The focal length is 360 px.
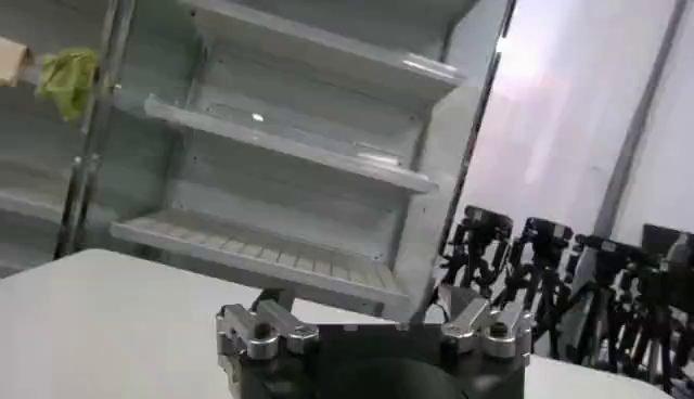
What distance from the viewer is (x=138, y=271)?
2.006 ft

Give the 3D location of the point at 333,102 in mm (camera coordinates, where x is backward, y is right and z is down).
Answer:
(-1410, -57, -400)

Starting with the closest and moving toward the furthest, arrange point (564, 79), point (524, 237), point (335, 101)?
point (524, 237), point (335, 101), point (564, 79)

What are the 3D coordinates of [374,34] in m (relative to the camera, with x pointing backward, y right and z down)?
(-1.420, 0.106, -0.676)

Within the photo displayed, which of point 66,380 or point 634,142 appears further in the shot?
point 634,142

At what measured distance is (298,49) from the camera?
118.3 cm

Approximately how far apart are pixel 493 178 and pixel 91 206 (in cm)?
158.7

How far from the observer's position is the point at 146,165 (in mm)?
1161

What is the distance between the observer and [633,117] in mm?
1763

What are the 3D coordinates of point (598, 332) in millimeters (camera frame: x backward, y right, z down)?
(-1276, 899, 461)

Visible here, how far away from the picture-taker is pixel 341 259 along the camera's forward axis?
4.344ft

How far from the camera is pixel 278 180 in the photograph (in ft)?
4.588

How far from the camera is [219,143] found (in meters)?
1.369

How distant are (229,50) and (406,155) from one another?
2.618ft

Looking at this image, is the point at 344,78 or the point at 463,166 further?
the point at 344,78

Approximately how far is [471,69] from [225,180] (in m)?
0.956

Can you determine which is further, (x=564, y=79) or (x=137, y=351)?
(x=564, y=79)

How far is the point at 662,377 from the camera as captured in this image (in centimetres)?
131.4

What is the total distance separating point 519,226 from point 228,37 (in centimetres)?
153.7

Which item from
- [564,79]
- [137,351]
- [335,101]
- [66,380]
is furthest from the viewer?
[564,79]

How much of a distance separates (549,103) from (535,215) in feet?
1.786

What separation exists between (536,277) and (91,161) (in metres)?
1.428

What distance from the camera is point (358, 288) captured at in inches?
43.02
